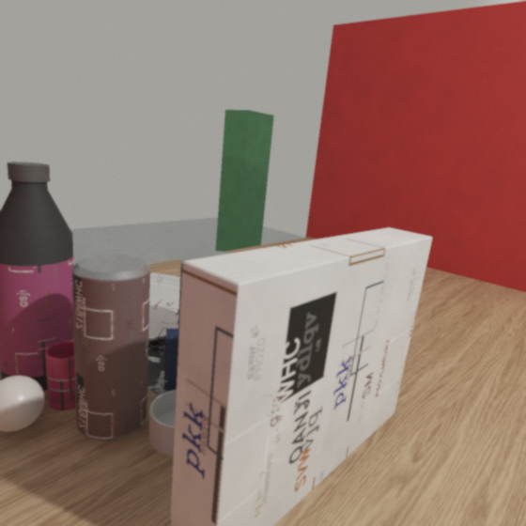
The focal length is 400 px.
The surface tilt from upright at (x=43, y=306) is 0 degrees.
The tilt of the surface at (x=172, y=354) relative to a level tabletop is 90 degrees.
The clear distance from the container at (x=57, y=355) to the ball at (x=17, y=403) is 0.008 m.
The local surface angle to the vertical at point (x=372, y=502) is 90 degrees.
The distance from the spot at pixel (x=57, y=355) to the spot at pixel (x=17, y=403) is 0.058 m.
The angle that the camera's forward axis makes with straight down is 74 degrees.
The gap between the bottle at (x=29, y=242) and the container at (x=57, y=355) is 0.009 m.
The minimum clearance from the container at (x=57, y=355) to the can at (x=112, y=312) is 0.010 m.
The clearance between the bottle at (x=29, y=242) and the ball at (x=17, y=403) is 0.024 m.
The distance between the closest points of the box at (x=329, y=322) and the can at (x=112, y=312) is 0.086 m.
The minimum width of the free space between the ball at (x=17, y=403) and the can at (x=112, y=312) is 0.024 m.
